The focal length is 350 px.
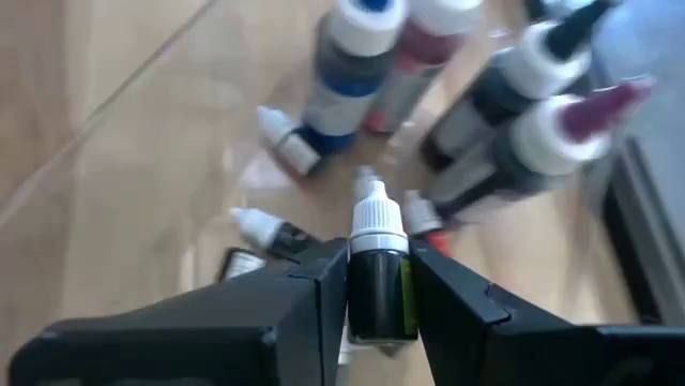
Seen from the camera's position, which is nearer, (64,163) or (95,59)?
(64,163)

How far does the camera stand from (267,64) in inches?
8.58

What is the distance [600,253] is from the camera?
228 millimetres

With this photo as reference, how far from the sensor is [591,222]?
0.23 metres

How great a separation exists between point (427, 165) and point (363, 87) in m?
0.09

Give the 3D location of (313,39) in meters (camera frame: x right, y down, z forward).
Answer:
(-0.024, -0.104, 0.232)

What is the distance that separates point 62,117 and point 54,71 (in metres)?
0.03

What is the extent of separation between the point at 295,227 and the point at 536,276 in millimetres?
150

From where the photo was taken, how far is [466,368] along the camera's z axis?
0.07 meters

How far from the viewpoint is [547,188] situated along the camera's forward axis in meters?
0.14

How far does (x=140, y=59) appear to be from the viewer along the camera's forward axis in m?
0.20

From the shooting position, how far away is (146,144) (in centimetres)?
18.6

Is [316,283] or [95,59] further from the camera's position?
[95,59]

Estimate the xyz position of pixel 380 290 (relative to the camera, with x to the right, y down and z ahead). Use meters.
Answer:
(0.008, 0.024, 0.089)

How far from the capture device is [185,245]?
0.573 feet

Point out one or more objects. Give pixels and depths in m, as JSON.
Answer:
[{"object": "bottles", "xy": [471, 107], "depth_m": 0.165}]

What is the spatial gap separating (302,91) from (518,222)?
16.1 cm

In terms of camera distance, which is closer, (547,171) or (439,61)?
(547,171)
